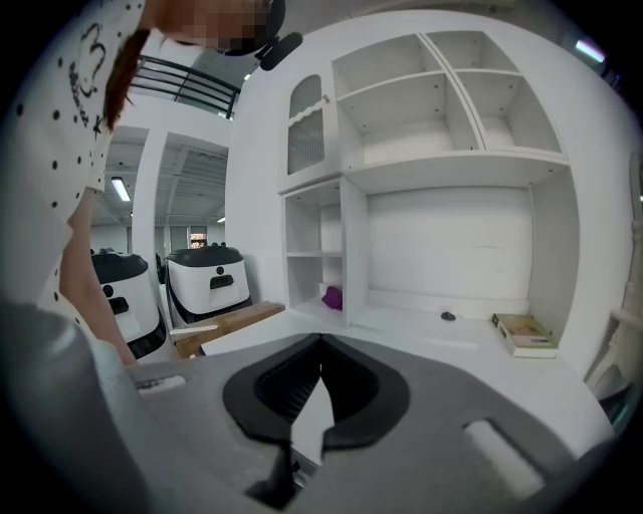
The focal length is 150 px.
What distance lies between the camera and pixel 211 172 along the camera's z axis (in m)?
2.288

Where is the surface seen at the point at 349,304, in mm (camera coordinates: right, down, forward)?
(86, 154, 481)

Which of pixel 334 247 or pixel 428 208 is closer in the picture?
pixel 428 208

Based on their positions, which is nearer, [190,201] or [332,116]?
[332,116]

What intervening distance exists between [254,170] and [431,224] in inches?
52.31

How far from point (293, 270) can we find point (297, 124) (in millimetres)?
618

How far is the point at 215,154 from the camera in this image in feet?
5.118

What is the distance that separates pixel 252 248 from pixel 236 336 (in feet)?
2.974

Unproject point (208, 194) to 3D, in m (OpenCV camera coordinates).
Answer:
(-2.932, -1.632, 3.193)

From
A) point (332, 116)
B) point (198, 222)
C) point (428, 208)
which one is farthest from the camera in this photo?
point (198, 222)

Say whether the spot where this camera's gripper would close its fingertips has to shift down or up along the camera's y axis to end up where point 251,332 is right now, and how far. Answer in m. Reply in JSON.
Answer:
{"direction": "down", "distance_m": 0.199}

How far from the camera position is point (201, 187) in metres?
2.754

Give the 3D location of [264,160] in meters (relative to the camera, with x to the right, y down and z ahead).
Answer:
(-0.456, -0.767, 1.030)

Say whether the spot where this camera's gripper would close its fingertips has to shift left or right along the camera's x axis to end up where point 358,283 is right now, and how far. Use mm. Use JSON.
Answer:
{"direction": "right", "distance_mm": 135}

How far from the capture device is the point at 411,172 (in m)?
0.387

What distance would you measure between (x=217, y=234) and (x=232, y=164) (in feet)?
16.434

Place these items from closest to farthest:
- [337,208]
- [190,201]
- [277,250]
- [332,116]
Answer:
[332,116], [337,208], [277,250], [190,201]

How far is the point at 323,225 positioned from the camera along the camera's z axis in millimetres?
784

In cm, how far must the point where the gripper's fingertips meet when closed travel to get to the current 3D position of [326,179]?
47.6

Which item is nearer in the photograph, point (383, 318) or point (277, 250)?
point (383, 318)

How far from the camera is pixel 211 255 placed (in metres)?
0.844

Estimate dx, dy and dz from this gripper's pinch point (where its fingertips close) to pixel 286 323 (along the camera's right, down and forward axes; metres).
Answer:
(-0.124, 0.187, 0.413)

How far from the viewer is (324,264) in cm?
79.9

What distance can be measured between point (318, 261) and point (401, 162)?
1.879 feet

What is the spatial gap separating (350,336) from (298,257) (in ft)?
1.275

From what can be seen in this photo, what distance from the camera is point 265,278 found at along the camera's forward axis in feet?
3.698

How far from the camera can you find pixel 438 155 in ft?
0.924
